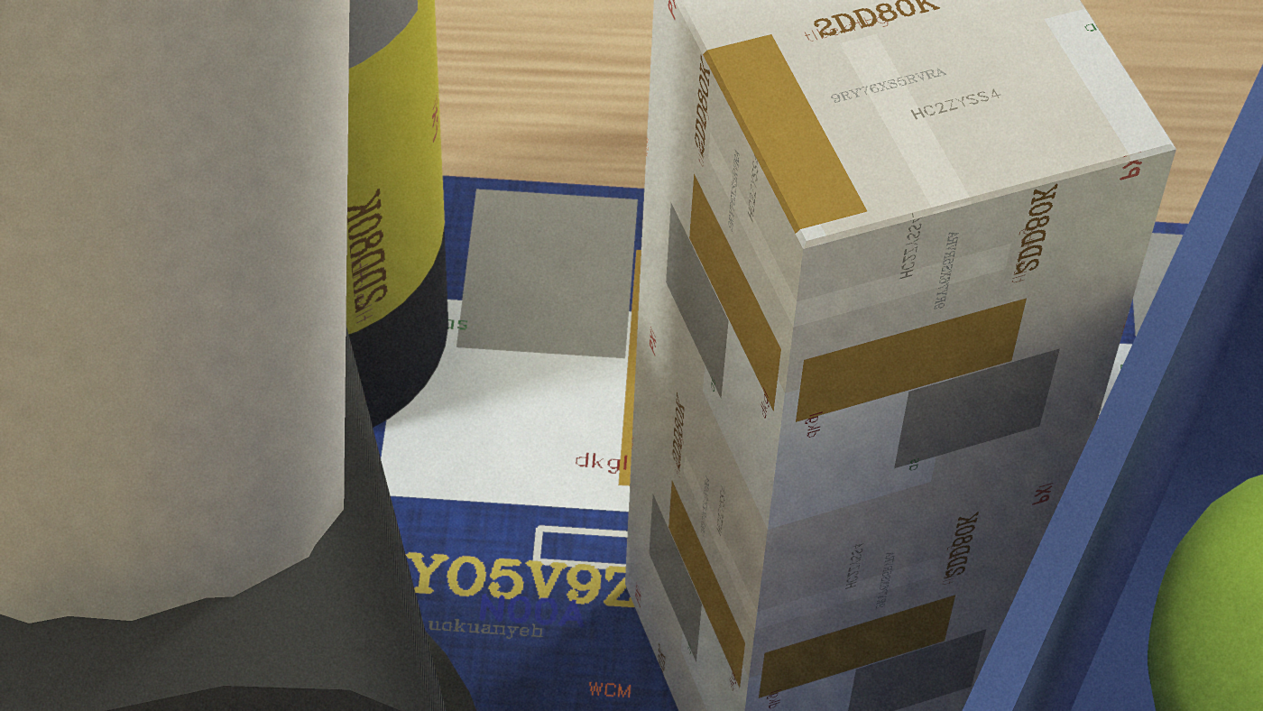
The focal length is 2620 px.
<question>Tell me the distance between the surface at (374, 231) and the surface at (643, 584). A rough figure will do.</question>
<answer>My estimate is 0.10m.</answer>
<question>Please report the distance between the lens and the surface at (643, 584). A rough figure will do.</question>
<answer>Roughly 0.59m from the viewpoint.</answer>
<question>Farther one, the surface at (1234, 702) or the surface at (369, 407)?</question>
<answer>It would be the surface at (369, 407).</answer>
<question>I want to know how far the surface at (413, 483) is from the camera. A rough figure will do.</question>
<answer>It's roughly 0.63m from the lens.</answer>
